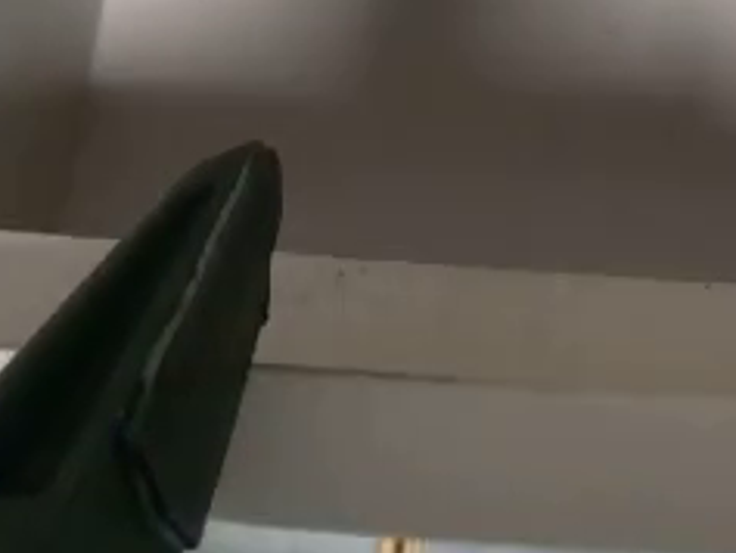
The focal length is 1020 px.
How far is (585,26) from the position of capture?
0.31m

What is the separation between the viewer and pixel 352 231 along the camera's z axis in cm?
29.7

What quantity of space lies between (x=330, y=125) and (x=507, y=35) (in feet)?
0.20

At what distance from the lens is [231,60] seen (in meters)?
0.32

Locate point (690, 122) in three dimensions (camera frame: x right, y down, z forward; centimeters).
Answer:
(9.5, -4.5, 28.7)

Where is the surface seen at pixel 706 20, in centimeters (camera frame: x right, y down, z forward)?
(10.3, -7.9, 29.7)

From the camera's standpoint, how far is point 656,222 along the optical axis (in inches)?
11.18

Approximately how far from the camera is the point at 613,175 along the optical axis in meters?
0.29

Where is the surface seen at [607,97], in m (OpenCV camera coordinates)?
(0.071, -0.053, 0.294)

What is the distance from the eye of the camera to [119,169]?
1.030 ft

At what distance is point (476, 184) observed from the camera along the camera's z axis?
0.30 metres

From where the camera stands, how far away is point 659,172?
0.937 ft

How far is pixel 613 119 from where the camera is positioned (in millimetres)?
292
